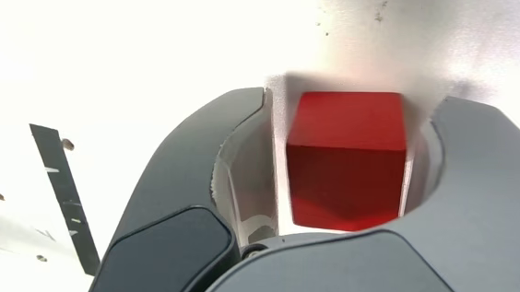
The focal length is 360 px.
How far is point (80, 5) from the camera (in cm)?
16.1
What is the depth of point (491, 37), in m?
0.128
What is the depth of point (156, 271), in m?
0.064
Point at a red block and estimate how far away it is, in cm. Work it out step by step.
Pixel: (347, 163)
Endpoints: (287, 161), (405, 161)
Size in pixels = 405 - 287 = 118 px
Physical size ≈ 3.7 cm
Distance = focal length * physical size / size in pixels = 360 * 3.7 / 118 = 11.3 cm
